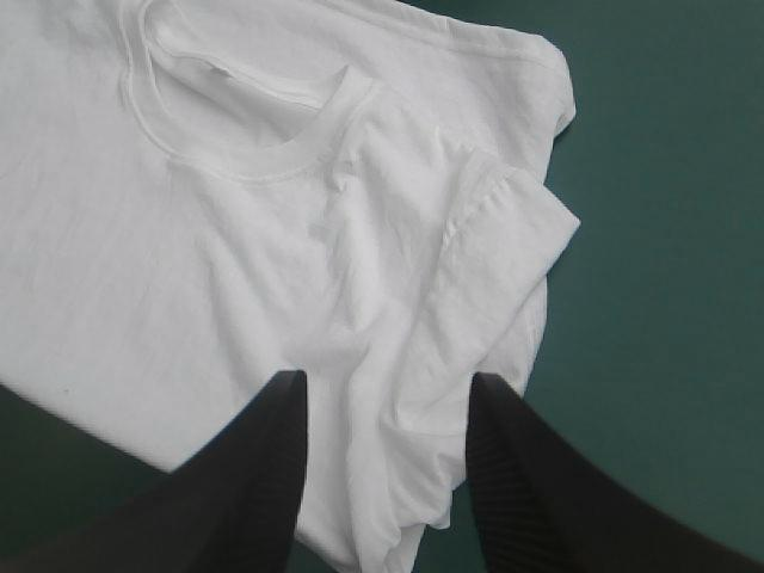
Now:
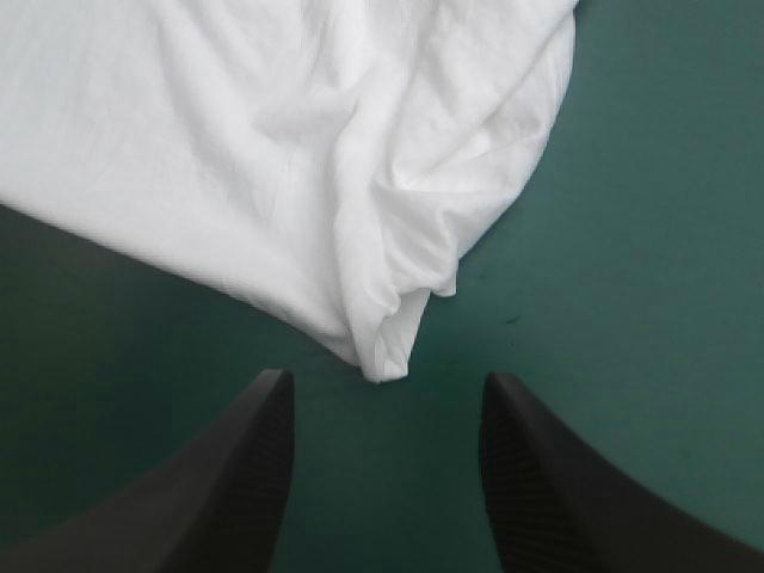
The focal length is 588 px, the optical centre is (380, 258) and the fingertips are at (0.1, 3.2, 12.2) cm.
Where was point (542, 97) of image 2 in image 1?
[521, 348]
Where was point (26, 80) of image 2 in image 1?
[97, 309]
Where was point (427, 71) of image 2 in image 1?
[427, 320]
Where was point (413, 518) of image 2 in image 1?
out of view
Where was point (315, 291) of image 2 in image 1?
[329, 518]
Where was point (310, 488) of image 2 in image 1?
out of view
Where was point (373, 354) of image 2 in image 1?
out of view
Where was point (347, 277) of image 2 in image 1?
[357, 510]
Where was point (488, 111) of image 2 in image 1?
[476, 360]
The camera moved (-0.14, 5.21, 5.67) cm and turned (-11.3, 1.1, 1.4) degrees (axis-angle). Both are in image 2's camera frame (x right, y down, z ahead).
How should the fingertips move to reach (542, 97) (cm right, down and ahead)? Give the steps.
In image 1: (521, 348)
Lens distortion: small
Without the rotation = (521, 348) rotated by (11.3, -1.1, -1.4) degrees = (508, 228)
Shift in y = 228 − 97 = 131 px
Pixels from centre = 228 − 258 = -30 px
Depth = (focal length × move down − pixels from centre × move ahead) ÷ shift = (588 × 5.21 − (-30) × 5.67) ÷ 131 = (3063.48 − (-170.1)) ÷ 131 = 3233.58 ÷ 131 = 24.7 cm
Right of the camera = (x − centre x) × depth ÷ focal length = (542 − 380) × 24.7 ÷ 588 = 6.8 cm
Down from the camera = (y − centre y) × depth ÷ focal length = (97 − 258) × 24.7 ÷ 588 = -6.8 cm
From the fingertips = (right, down, depth) − fingertips = (6.8, -6.8, 24.7) − (0.1, 3.2, 12.2) = (6.7, -10.0, 12.5) cm
Between the fingers? no
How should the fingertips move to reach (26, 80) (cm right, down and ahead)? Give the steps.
In image 1: (97, 309)
Lens distortion: small
Without the rotation = (97, 309) rotated by (11.3, -1.1, -1.4) degrees = (83, 200)
Shift in y = 200 − 80 = 120 px
Pixels from centre = 200 − 258 = -58 px
Depth = (focal length × move down − pixels from centre × move ahead) ÷ shift = (588 × 5.21 − (-58) × 5.67) ÷ 120 = (3063.48 − (-328.86)) ÷ 120 = 3392.34 ÷ 120 = 28.3 cm
Right of the camera ≈ -16.9 cm
Down from the camera ≈ -8.5 cm
From the fingertips = (right, down, depth) − fingertips = (-16.9, -8.5, 28.3) − (0.1, 3.2, 12.2) = (-17.0, -11.7, 16.1) cm
Between the fingers? no
